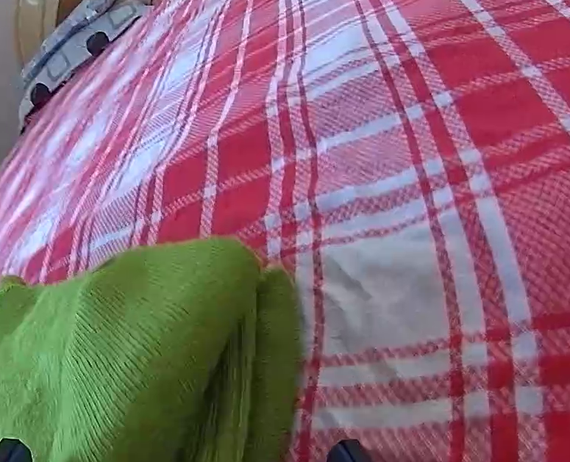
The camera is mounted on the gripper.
The extra depth of point (5, 336) over point (419, 318) is 7.4 cm.
The depth of point (429, 201) is 15.2 cm.
In this image, the depth of point (43, 217) is roughly 43.6 cm.
Point (343, 323) sits 14.3 cm from the camera.
